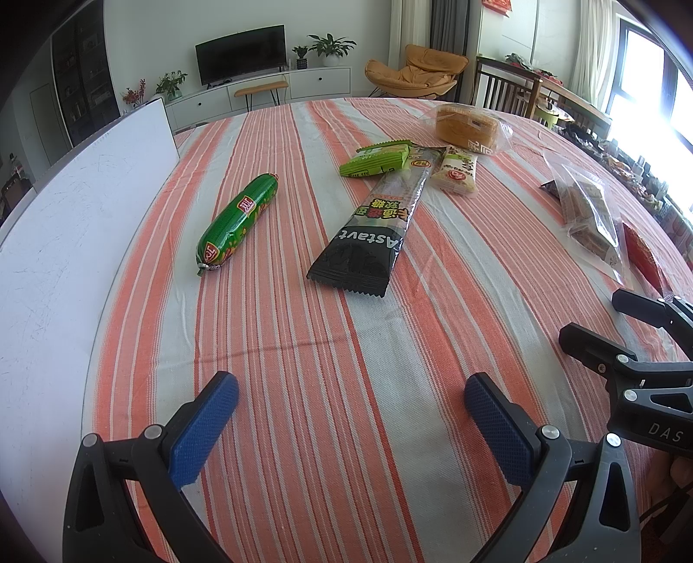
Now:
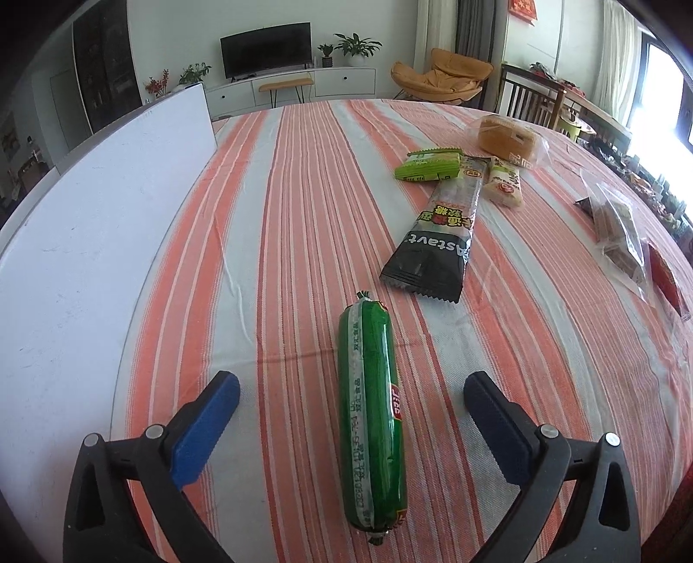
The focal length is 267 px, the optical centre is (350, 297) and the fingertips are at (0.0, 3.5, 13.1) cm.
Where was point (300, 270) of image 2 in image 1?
[237, 273]
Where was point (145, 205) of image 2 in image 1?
[104, 222]
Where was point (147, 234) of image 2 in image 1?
[109, 249]
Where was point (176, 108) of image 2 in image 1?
[135, 125]
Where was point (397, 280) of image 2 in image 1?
[324, 277]
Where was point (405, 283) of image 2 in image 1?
[332, 279]
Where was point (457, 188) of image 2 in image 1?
[400, 180]
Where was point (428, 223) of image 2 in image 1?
[362, 217]
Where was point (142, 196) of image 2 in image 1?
[102, 214]
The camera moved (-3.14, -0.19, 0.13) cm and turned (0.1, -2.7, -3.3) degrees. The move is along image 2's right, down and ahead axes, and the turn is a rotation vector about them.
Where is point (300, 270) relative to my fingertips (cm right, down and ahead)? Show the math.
Same point in image 1: (237, 273)
Lens distortion: too large to triangulate
Depth ≈ 15.1 cm
Right of the camera = (x - centre x) × depth / focal length = (300 - 350) × 15.1 / 267 = -2.8 cm
Down from the camera = (y - centre y) × depth / focal length = (270 - 297) × 15.1 / 267 = -1.5 cm
Offset = (right, down, depth) - fingertips = (-2.8, -1.5, 15.1) - (0.0, 3.5, 13.1) = (-2.8, -5.0, 2.0) cm
Is that point where the fingertips would close? no
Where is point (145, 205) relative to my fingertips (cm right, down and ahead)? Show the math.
Same point in image 1: (104, 222)
Lens distortion: too large to triangulate
Depth ≈ 14.4 cm
Right of the camera ≈ -15.0 cm
Down from the camera ≈ -6.8 cm
Offset = (right, down, depth) - fingertips = (-15.0, -6.8, 14.4) - (0.0, 3.5, 13.1) = (-15.0, -10.3, 1.3) cm
Is that point where the fingertips would close? no
